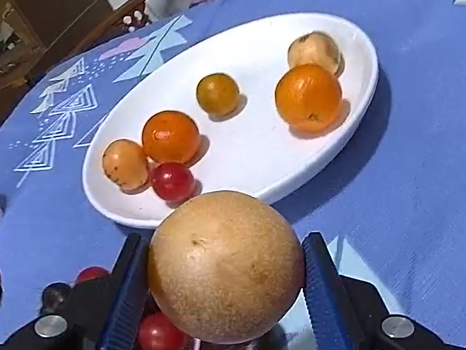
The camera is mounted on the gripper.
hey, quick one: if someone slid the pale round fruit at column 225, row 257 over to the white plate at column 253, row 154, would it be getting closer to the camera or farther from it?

farther

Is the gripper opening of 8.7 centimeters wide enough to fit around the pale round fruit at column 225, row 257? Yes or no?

yes

